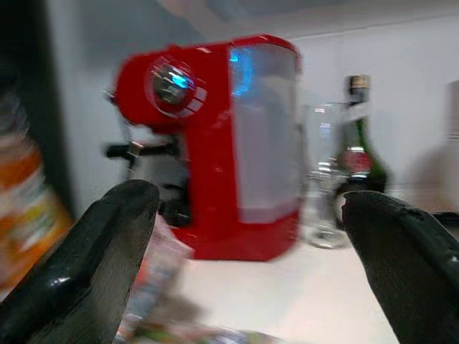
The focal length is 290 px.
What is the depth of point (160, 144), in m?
0.470
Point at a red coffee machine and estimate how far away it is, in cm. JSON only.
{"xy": [222, 97], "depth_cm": 35.3}
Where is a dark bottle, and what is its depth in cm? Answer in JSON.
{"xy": [359, 163], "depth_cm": 42.5}
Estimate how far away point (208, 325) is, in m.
0.259
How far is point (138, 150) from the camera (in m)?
0.445
